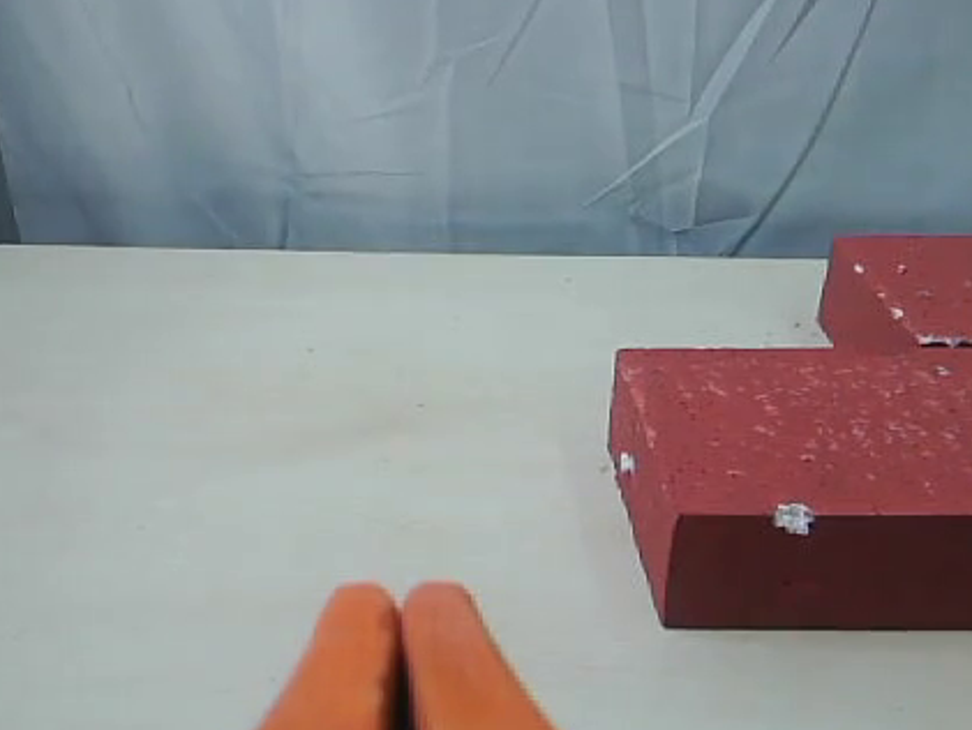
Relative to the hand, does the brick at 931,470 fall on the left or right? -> Right
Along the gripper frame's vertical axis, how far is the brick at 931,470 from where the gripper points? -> Down 10.1 centimetres
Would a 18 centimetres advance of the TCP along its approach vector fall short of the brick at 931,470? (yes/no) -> Yes
